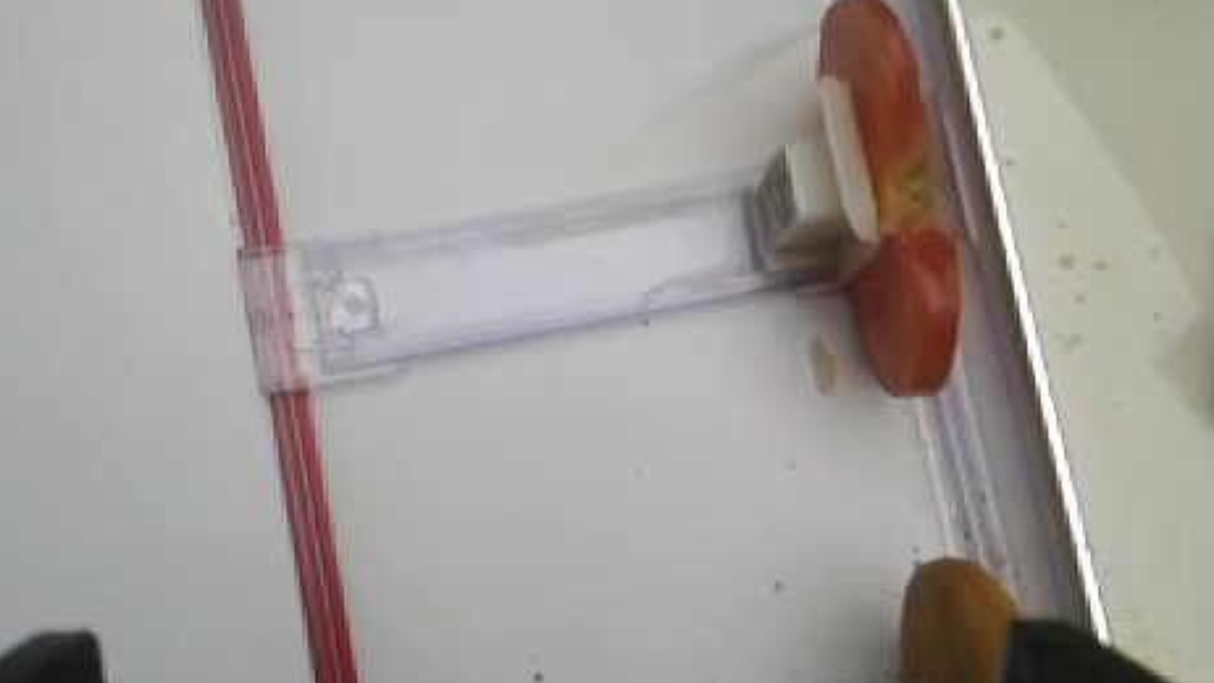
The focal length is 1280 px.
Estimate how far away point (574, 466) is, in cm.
33.4
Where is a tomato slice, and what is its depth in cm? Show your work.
Position in the image: (902, 295)
Edge pixels: (903, 232), (903, 395)
Apparent size = 395 − 232 = 163 px
Physical size ≈ 3.8 cm
Distance = focal length × physical size ÷ apparent size = 1280 × 3.8 ÷ 163 = 29.8 cm
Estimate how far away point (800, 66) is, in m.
0.346
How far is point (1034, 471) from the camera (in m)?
0.328
